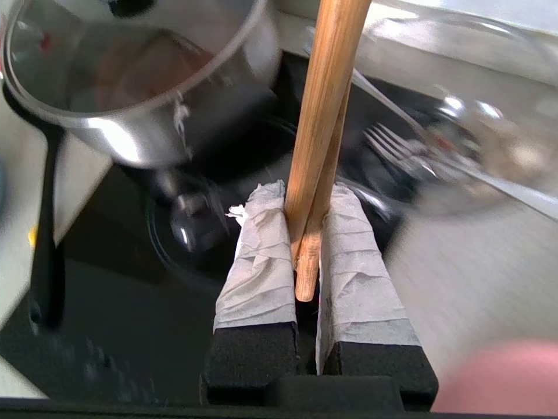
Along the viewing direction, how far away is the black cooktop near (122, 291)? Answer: The depth is 356 mm.
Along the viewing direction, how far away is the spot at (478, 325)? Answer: The depth is 299 mm.
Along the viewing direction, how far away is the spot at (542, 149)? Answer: The depth is 343 mm.
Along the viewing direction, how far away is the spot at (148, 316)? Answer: The depth is 343 mm.
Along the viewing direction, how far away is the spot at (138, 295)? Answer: The depth is 353 mm.
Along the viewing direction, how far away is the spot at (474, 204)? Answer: The depth is 337 mm.
